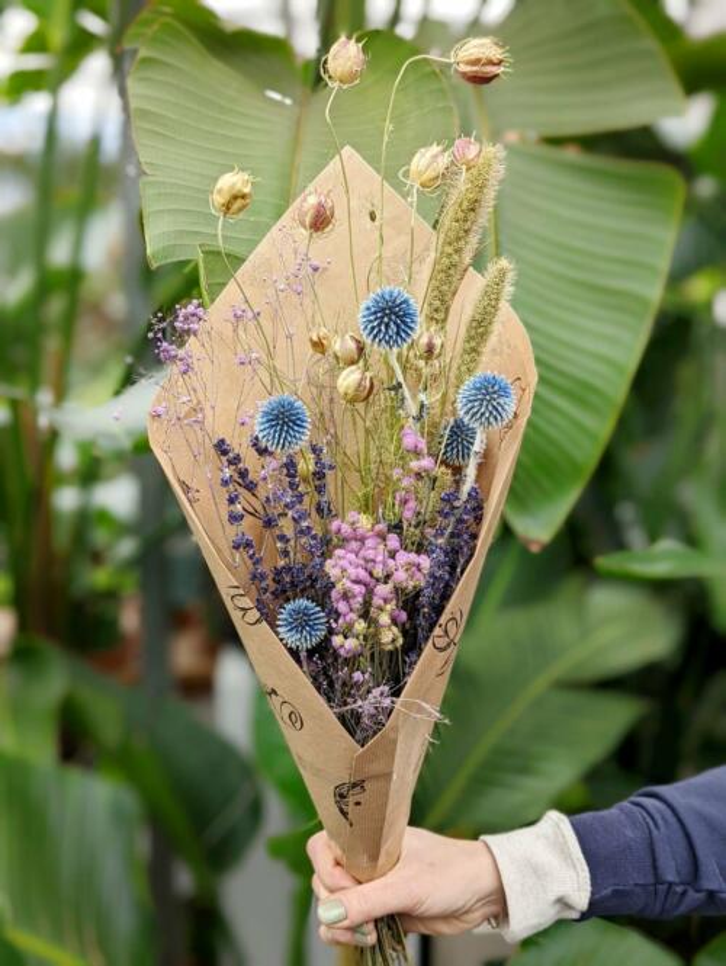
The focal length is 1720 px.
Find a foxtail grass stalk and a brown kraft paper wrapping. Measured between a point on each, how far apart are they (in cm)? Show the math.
Foxtail grass stalk: at (462, 233), depth ≈ 89.5 cm
Brown kraft paper wrapping: at (189, 468), depth ≈ 92.7 cm
Gap in the image plane ≈ 19.0 cm
Depth gap = 92.7 - 89.5 = 3.2 cm
Total distance = sqrt(gap in the image plane^2 + depth gap^2) = sqrt(19.0^2 + 3.2^2) = 19.3 cm
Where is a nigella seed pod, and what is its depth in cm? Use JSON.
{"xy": [479, 60], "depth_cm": 91.0}
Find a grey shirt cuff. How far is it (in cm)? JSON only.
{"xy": [540, 875], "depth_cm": 100.1}
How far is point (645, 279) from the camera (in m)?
1.30
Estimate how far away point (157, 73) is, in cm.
110.8
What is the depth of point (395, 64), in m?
1.10
